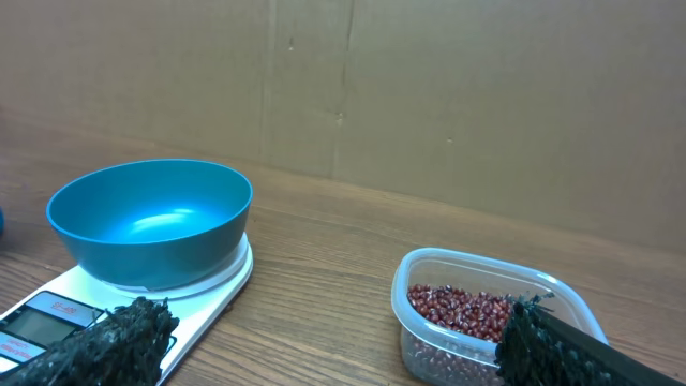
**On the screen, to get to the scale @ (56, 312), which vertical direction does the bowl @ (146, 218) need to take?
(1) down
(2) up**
(1)

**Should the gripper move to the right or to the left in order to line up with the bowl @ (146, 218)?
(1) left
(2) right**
(1)

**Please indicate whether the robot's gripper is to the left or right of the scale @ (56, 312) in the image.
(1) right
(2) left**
(1)

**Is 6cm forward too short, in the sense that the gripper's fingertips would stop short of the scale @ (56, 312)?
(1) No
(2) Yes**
(2)

